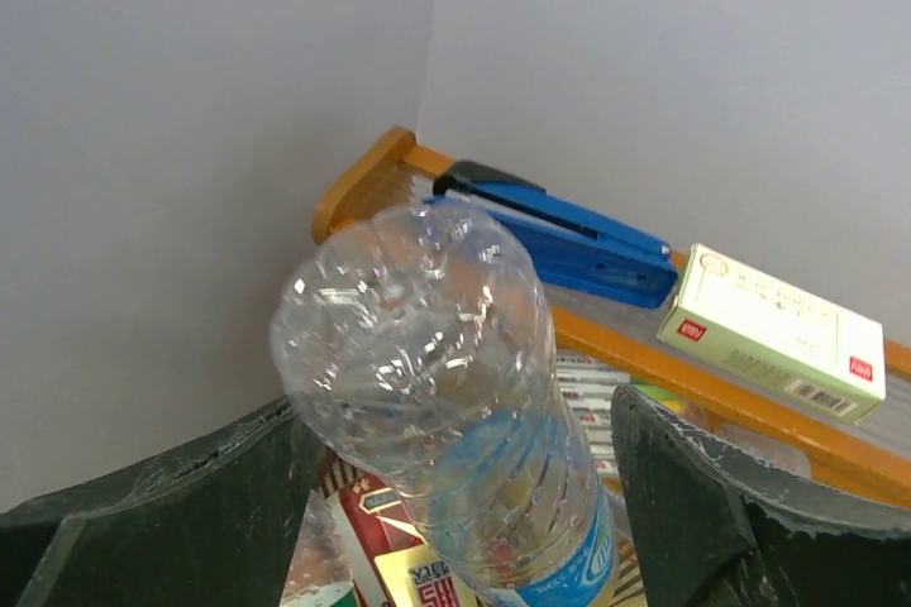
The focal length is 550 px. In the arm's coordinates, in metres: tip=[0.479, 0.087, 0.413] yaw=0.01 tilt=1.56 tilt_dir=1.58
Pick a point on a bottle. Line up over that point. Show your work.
Bottle: pixel (413, 347)
Where the gripper would land: (427, 530)
Gap right in the picture ≈ -0.016 m
Gap up in the picture ≈ -0.018 m (measured in the arm's xy plane; from this camera angle, the point appears above the landing spot)
Picture right, in the arm's axes = (cos(yaw), sin(yaw)) = (cos(0.01), sin(0.01)) = (1.000, 0.010)
Picture up, in the arm's axes = (-sin(yaw), cos(yaw)) = (-0.010, 1.000)
Move = gap right × picture right + gap up × picture up = -0.016 × (1.000, 0.010) + (-0.018) × (-0.010, 1.000) = (-0.016, -0.018) m
Goal = tip + move = (0.479, 0.087) + (-0.016, -0.018) = (0.463, 0.069) m
Length of the move = √((-0.016)² + (-0.018)²) = 0.024 m
Lined up already (within 0.02 m)? 0.024 ≥ 0.02, so no
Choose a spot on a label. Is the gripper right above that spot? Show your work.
Label: pixel (570, 581)
Where the gripper would land: (427, 530)
Gap right in the picture ≈ 0.037 m
Gap up in the picture ≈ -0.035 m
Picture right, in the arm's axes = (cos(yaw), sin(yaw)) = (cos(0.01), sin(0.01)) = (1.000, 0.010)
Picture up, in the arm's axes = (-sin(yaw), cos(yaw)) = (-0.010, 1.000)
Move = gap right × picture right + gap up × picture up = 0.037 × (1.000, 0.010) + (-0.035) × (-0.010, 1.000) = (0.037, -0.035) m
Goal = tip + move = (0.479, 0.087) + (0.037, -0.035) = (0.516, 0.052) m
Length of the move = √(0.037² + (-0.035)²) = 0.051 m
Lined up (within 0.02 m)? 0.051 ≥ 0.02, so no
